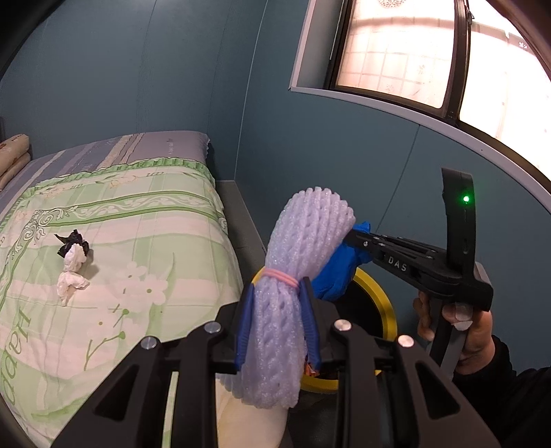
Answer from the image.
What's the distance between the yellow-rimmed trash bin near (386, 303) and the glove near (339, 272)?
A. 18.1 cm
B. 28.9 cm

A

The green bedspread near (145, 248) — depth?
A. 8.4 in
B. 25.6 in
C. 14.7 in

C

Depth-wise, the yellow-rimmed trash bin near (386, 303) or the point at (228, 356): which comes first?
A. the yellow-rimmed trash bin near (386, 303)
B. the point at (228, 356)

B

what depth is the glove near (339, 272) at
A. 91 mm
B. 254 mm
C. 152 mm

B

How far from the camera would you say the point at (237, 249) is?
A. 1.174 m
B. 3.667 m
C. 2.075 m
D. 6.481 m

A

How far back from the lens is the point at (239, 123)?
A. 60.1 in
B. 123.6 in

A

